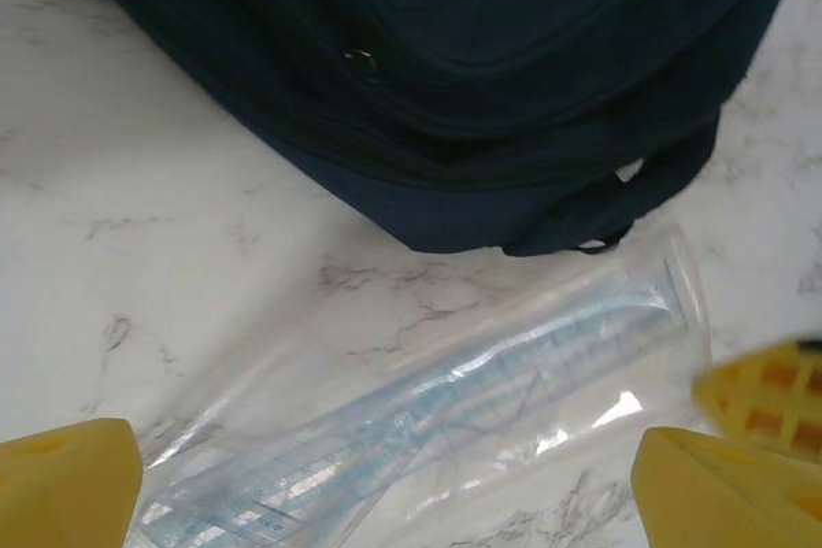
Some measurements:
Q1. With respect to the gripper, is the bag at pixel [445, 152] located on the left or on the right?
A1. Pretty sure it's right.

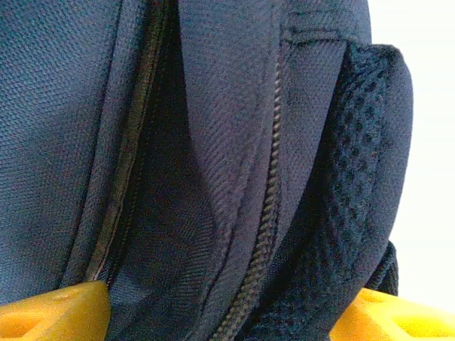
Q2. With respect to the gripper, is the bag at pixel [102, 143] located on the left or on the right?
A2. Pretty sure it's left.

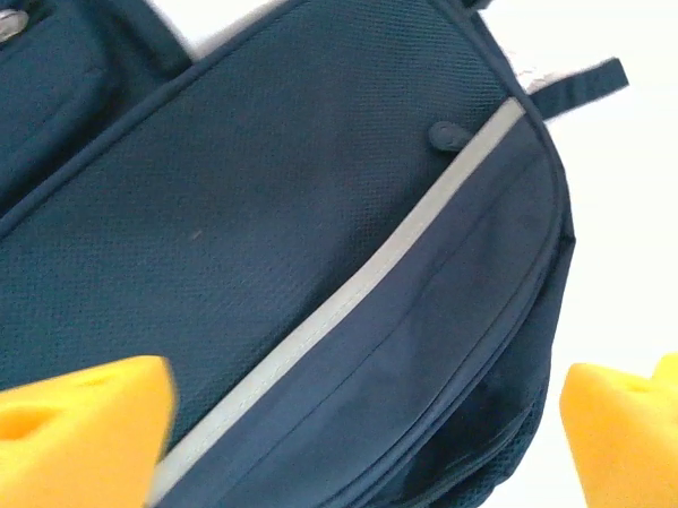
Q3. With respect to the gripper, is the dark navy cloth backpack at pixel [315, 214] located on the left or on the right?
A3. Pretty sure it's left.

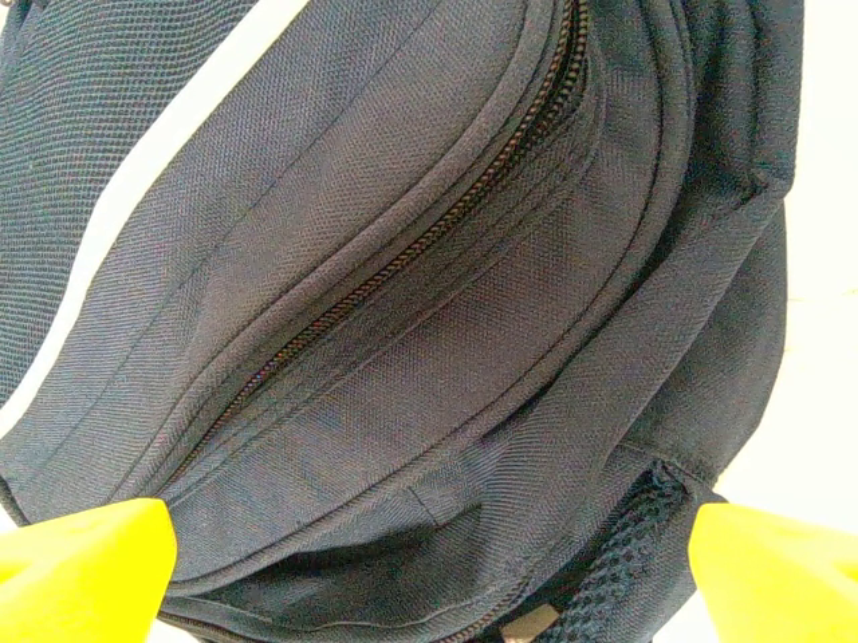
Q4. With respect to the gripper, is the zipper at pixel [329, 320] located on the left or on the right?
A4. Pretty sure it's left.

